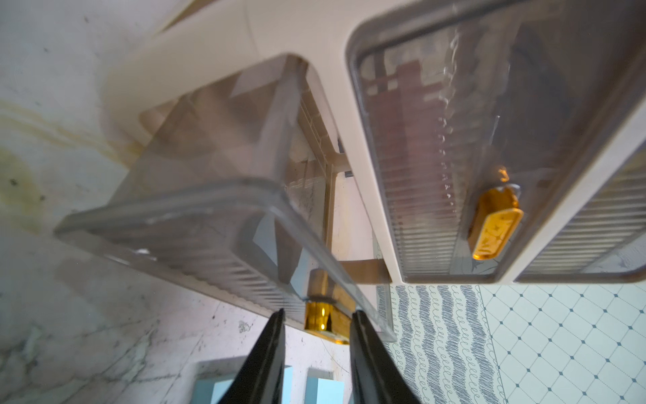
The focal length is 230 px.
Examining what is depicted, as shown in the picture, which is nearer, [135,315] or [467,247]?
[135,315]

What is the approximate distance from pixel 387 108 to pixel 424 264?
12.3 cm

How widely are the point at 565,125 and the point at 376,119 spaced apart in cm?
5.6

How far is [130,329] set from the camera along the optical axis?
0.082 m

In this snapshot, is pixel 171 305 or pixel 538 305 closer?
pixel 171 305

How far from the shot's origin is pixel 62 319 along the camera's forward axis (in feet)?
0.219

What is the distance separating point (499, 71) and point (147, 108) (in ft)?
0.348

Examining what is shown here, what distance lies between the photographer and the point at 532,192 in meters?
0.090

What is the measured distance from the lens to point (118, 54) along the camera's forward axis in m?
0.089

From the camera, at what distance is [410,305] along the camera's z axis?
2.111 feet

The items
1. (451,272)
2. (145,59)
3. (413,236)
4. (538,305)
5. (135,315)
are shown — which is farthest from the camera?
(538,305)

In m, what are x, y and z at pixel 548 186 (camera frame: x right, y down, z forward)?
(0.088, -0.004, 0.086)

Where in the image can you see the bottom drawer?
(195, 224)

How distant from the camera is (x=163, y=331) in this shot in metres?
0.093

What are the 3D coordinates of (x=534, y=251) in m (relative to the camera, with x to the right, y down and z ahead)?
(0.116, 0.028, 0.121)

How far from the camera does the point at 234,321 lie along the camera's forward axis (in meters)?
0.129

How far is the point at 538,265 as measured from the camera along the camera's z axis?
14.2 cm

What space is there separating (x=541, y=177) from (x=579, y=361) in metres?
0.710
